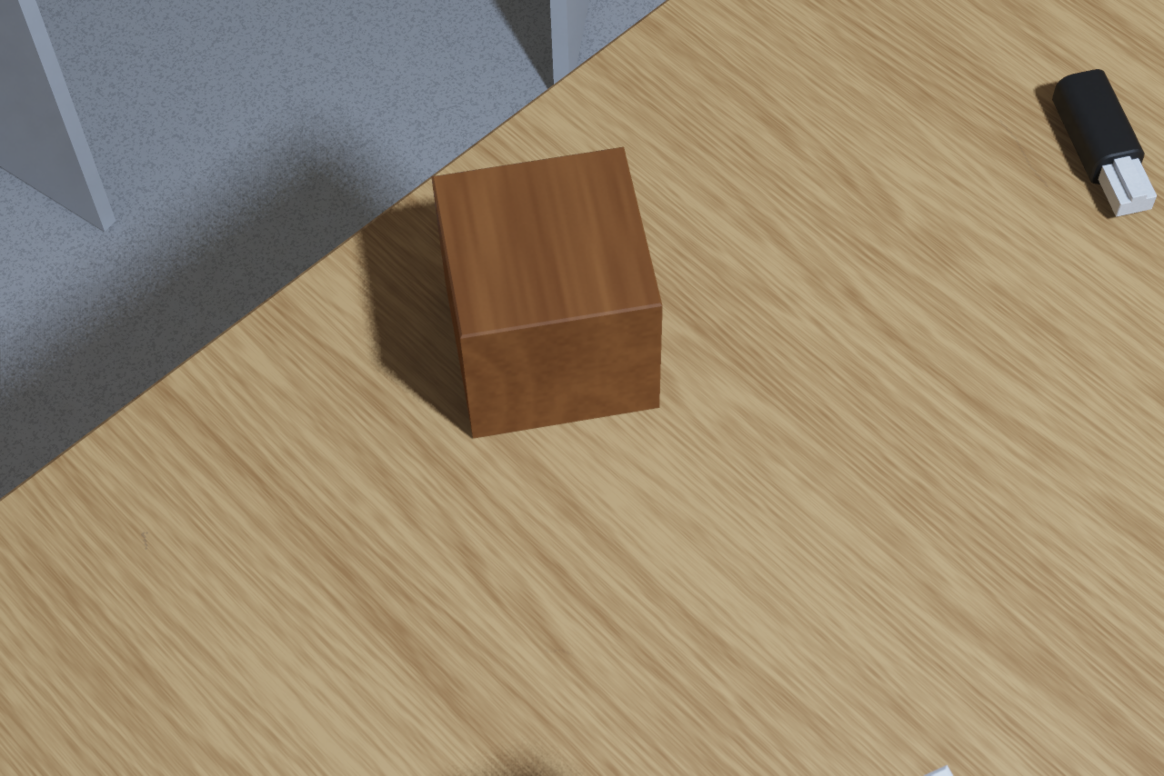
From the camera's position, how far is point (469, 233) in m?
0.552

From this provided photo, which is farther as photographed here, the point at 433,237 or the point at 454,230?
the point at 433,237

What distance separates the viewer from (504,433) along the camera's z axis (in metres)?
0.582

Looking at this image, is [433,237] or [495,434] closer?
[495,434]

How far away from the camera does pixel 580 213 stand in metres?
0.554

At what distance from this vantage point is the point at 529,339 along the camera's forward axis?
541 millimetres

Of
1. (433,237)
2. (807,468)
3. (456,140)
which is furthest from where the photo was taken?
(456,140)

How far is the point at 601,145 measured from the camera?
0.635 meters

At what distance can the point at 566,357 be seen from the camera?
55.2 cm

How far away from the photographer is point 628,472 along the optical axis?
0.575m

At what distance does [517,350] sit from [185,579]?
113 millimetres

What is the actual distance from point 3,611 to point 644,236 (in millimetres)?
203

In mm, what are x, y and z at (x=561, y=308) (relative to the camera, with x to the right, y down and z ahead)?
(-5, -21, 538)

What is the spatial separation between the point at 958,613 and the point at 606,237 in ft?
0.459

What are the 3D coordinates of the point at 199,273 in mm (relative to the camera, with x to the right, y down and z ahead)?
(-324, -97, 1715)

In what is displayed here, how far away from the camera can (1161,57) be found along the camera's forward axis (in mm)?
650

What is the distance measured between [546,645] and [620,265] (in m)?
0.104
